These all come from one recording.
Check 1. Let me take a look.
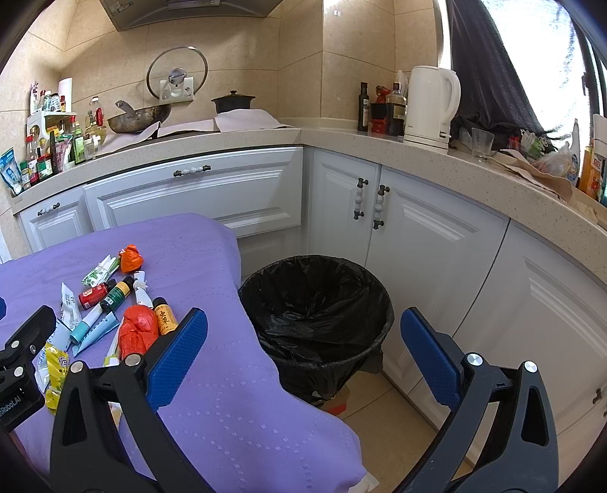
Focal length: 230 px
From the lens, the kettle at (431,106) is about 52.6 centimetres away.
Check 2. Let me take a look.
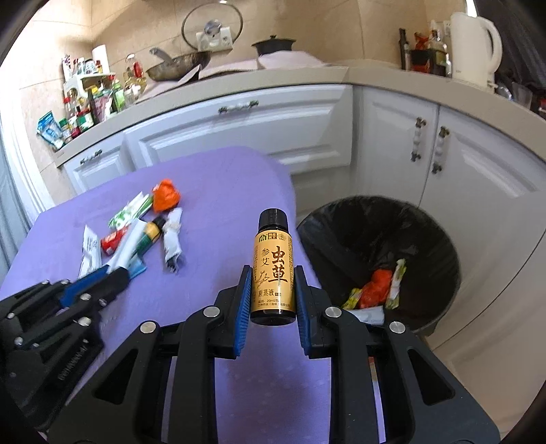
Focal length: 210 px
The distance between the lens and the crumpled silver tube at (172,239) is 19.8 centimetres.
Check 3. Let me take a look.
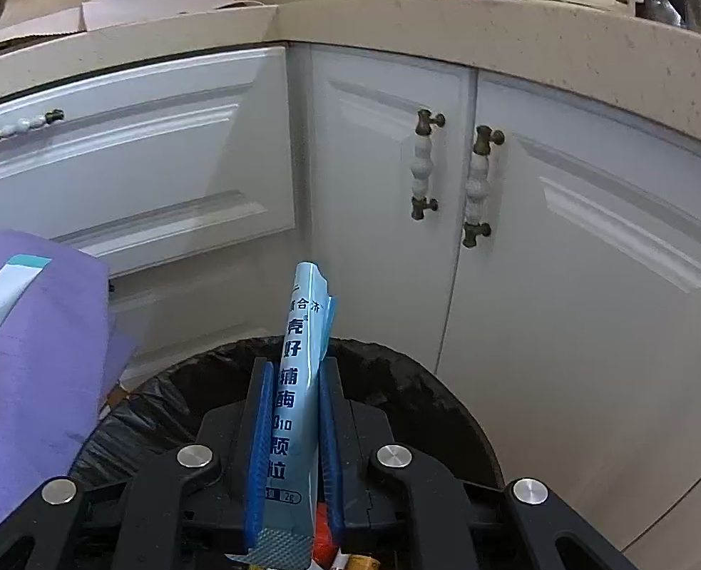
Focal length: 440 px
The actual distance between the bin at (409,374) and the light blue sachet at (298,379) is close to 20.5 centimetres.
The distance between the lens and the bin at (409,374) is 30.7 centimetres.
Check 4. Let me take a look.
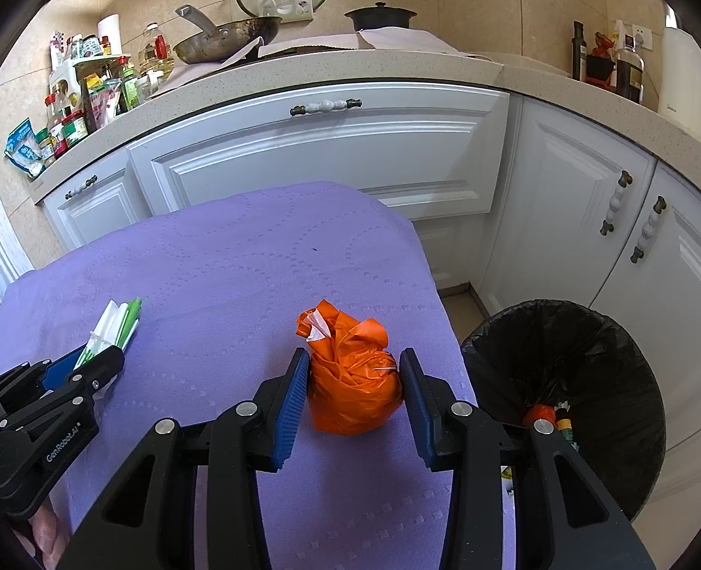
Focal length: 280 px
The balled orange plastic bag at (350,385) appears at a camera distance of 10.0 centimetres.
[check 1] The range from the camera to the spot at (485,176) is 29.1 centimetres.
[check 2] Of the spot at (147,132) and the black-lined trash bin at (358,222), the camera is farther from the spot at (147,132).
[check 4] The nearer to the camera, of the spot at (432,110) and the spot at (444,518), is the spot at (444,518).
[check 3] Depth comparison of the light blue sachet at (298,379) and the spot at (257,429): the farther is the light blue sachet at (298,379).
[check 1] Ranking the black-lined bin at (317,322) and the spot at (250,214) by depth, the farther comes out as the spot at (250,214).
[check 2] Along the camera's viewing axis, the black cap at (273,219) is 13.3 centimetres out.
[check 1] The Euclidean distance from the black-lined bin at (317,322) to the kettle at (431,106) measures 66.9 centimetres.
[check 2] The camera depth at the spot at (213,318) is 7.2 centimetres.
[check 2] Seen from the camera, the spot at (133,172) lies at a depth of 42.6 centimetres.
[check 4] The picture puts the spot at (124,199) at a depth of 46.1 centimetres.
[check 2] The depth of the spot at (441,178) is 38.3 centimetres.
